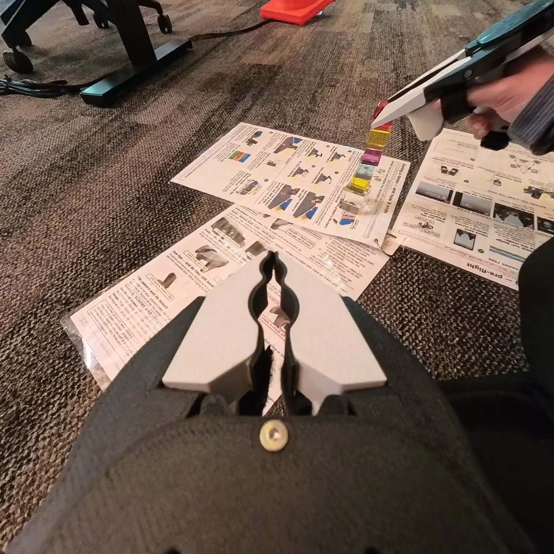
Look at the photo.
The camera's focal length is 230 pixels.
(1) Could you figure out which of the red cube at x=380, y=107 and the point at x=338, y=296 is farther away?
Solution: That would be the red cube at x=380, y=107.
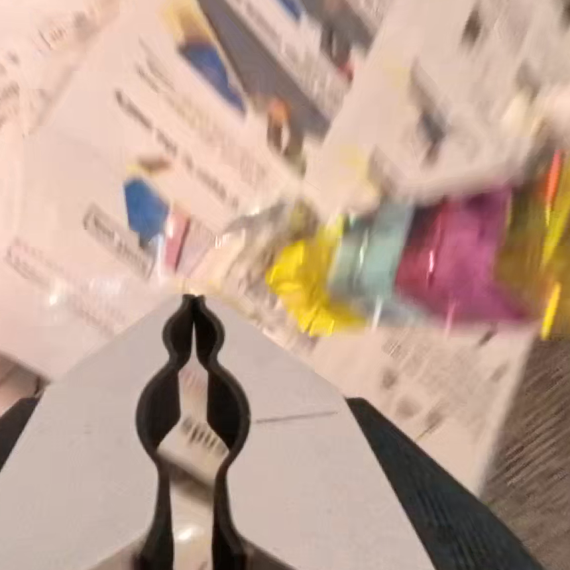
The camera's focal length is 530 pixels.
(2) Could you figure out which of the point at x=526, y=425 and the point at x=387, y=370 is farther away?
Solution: That would be the point at x=526, y=425.
